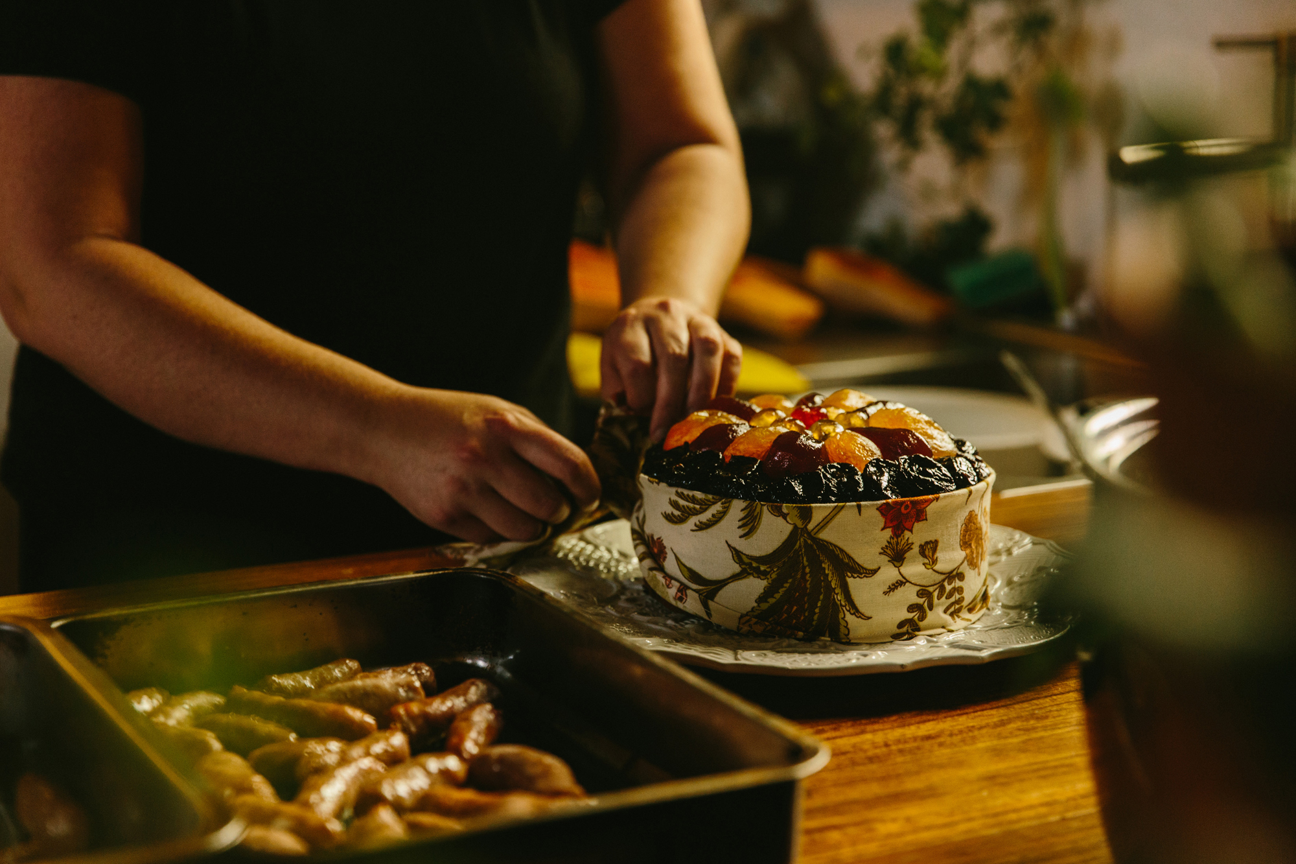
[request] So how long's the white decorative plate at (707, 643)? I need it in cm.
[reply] Around 31.3 centimetres
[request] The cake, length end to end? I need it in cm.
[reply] Around 19.1 centimetres
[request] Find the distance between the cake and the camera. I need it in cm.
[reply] Around 93.2 centimetres
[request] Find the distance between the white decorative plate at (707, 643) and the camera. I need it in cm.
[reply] Around 92.9 centimetres
